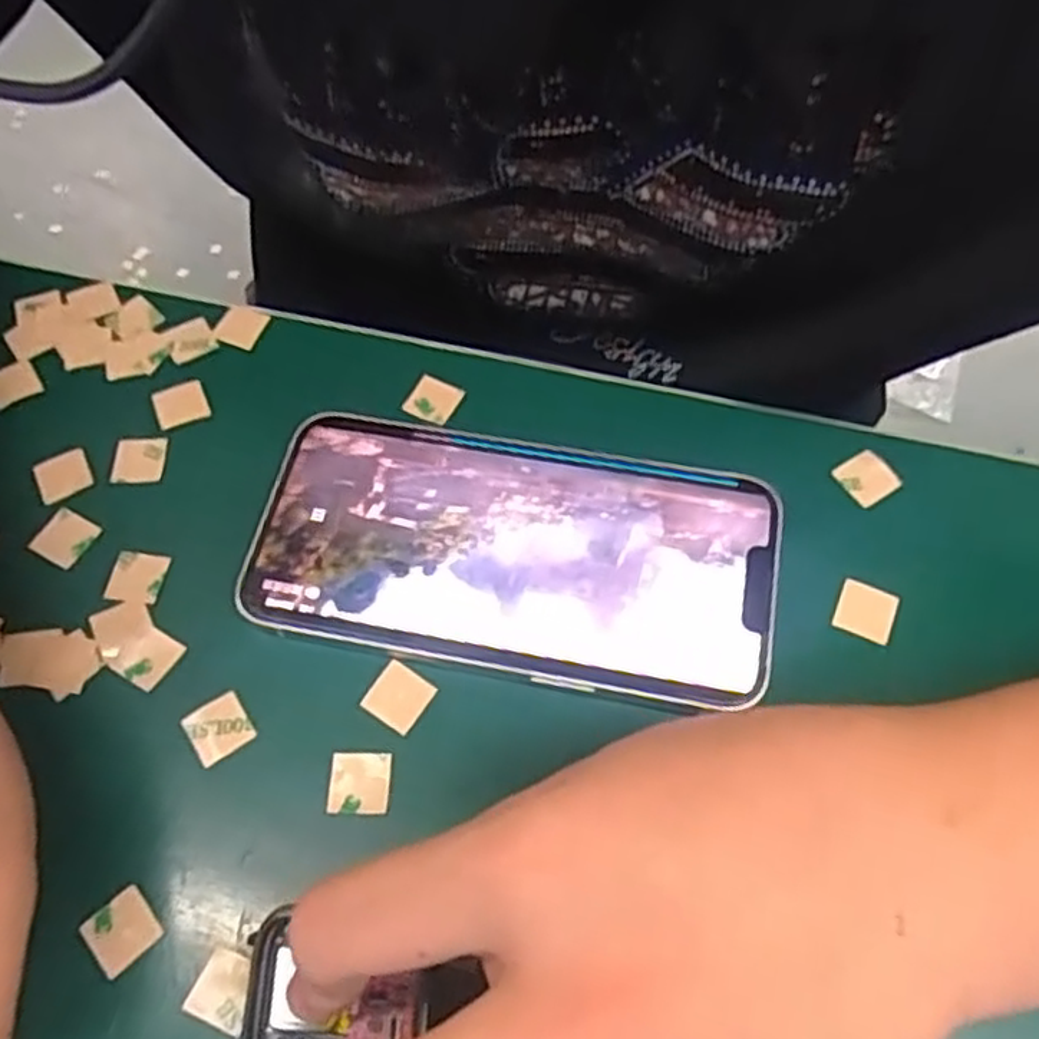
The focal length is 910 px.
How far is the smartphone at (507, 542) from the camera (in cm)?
25.9
